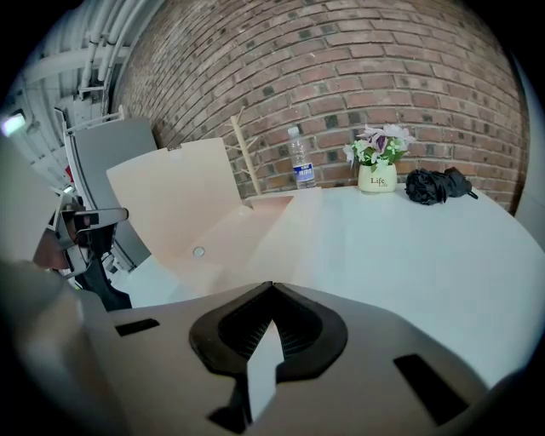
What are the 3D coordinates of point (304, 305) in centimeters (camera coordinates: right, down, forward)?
(1.9, 5.4, 6.9)

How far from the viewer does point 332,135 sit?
0.369 meters

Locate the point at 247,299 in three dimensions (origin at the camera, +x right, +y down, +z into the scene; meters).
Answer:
(-0.018, 0.056, 0.079)

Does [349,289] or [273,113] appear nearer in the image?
[349,289]

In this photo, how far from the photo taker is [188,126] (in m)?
0.529

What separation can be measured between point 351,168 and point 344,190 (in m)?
0.091

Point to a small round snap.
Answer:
(198, 253)

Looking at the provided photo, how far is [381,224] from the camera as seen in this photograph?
0.711 feet

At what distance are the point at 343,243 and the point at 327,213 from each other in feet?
0.389

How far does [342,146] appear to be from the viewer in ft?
1.232

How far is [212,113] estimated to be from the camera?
1.500ft

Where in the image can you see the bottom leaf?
(278,235)

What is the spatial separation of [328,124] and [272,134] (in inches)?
8.03

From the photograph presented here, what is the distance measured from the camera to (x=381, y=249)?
0.172 metres

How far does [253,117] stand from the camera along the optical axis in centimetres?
42.1

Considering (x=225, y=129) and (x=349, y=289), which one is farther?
(x=225, y=129)

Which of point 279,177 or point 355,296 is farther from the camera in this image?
point 279,177

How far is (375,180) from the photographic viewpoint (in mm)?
302

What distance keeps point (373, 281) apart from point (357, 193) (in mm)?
299
